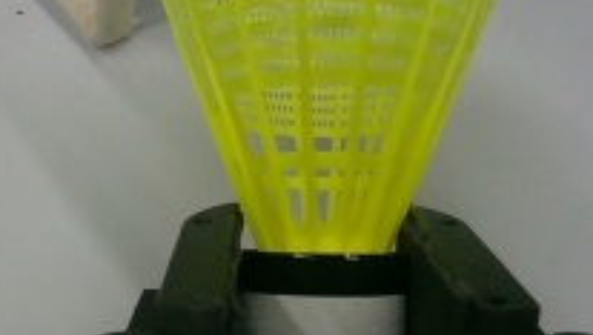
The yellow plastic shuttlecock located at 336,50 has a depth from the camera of 8.2 cm.
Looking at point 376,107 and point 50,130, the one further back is point 50,130.
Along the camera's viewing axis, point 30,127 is 15.2 cm out.
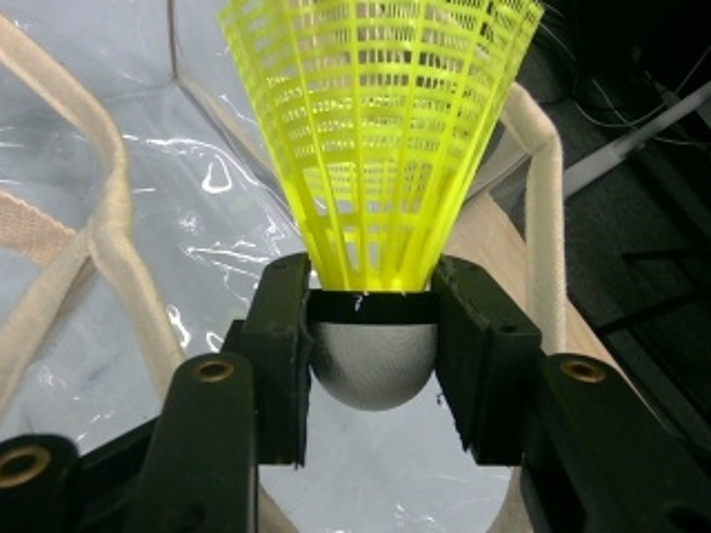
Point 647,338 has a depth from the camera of 128.9 cm.
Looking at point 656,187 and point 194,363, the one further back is point 656,187.
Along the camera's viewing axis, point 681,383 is 127.5 cm out.
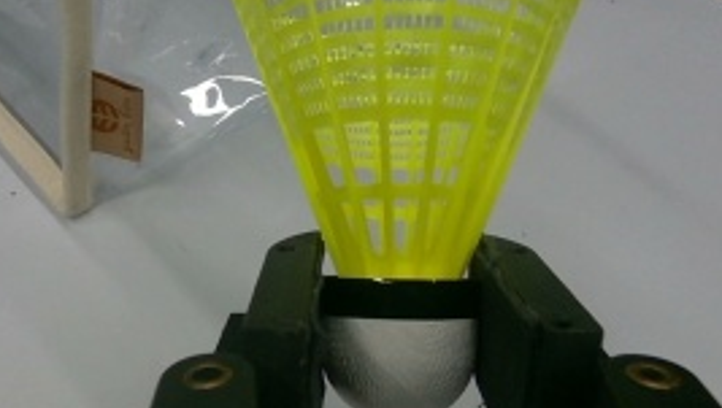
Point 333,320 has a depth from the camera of 9.1 cm.
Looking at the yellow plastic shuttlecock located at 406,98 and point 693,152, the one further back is point 693,152.
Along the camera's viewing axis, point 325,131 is 8.7 cm out.
